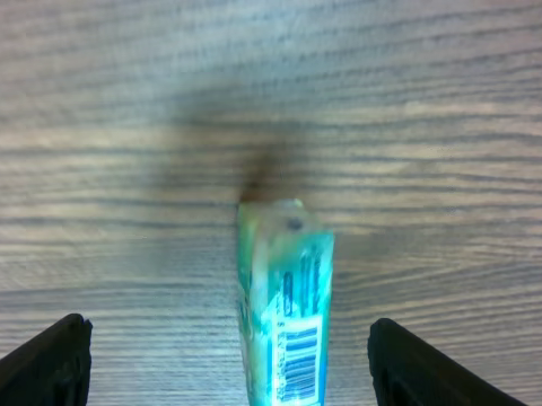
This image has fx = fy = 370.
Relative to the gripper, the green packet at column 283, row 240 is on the right.
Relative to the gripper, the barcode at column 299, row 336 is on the right.
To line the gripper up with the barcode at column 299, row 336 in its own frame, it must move 0.01 m down.
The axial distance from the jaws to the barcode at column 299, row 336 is 0.01 m.
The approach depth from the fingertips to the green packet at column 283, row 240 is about 0.02 m.
